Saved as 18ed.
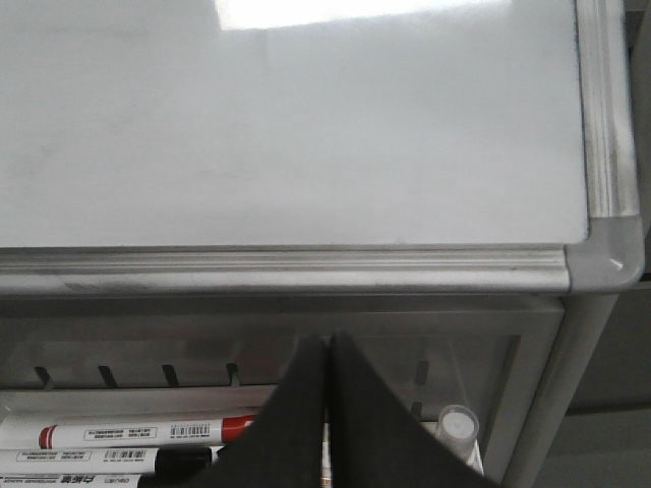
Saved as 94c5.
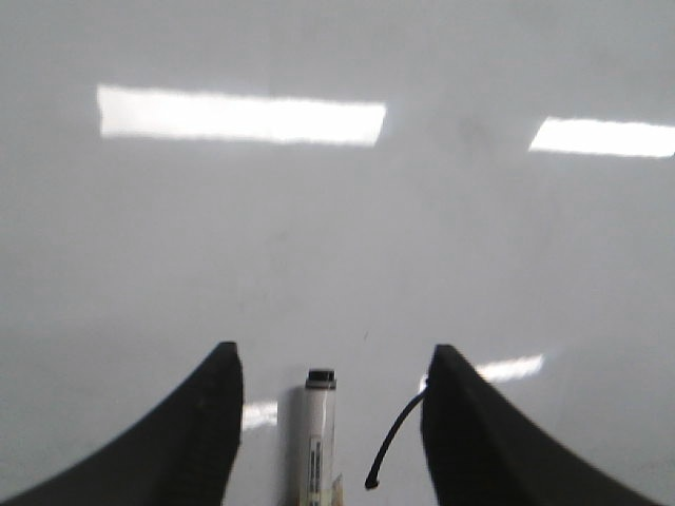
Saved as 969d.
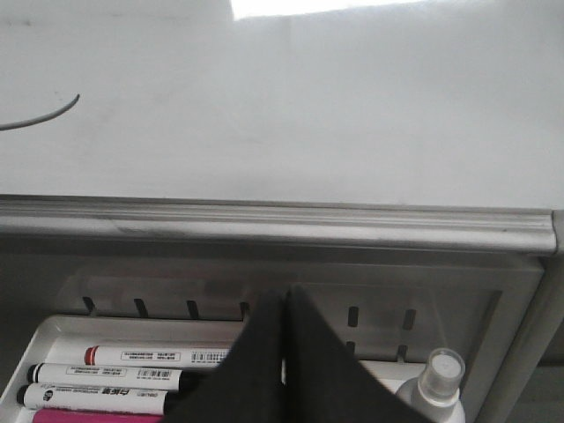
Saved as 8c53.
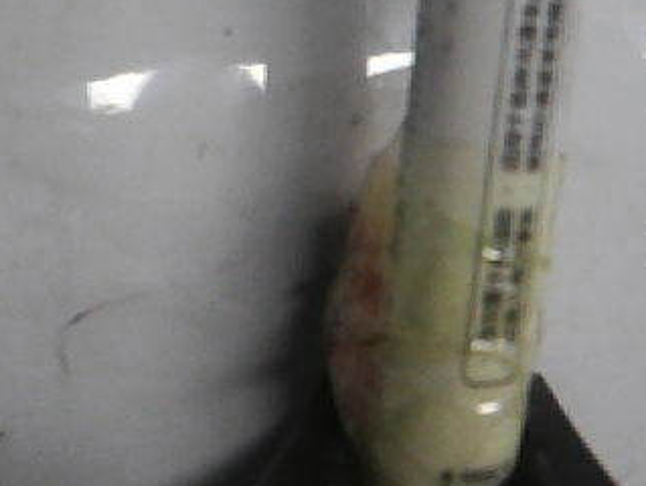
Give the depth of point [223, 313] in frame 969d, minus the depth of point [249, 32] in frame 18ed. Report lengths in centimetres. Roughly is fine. 11
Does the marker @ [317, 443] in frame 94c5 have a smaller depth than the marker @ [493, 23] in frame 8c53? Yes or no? no
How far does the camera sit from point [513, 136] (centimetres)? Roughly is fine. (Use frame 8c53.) 9
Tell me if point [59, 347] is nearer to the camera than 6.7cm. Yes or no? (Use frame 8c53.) no
